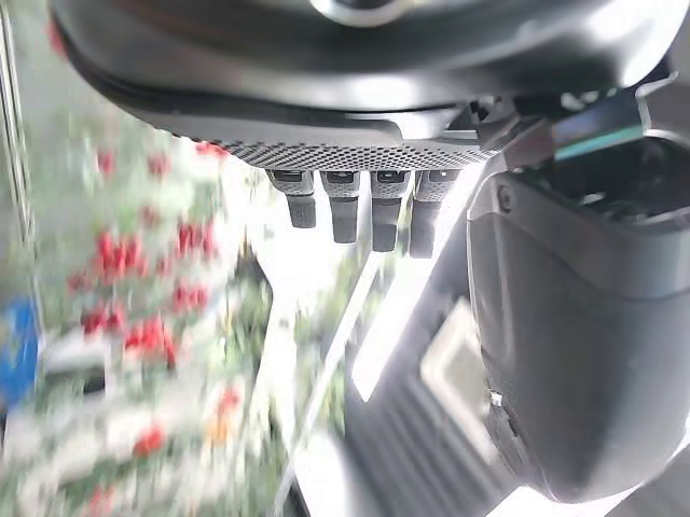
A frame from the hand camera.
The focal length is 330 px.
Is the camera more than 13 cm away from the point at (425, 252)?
yes
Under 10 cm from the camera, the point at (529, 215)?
yes
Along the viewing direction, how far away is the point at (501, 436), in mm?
approximately 96 mm
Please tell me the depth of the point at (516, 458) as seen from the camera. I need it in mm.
approximately 94 mm
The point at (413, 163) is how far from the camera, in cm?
approximately 9 cm
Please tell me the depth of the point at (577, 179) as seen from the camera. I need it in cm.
approximately 6 cm
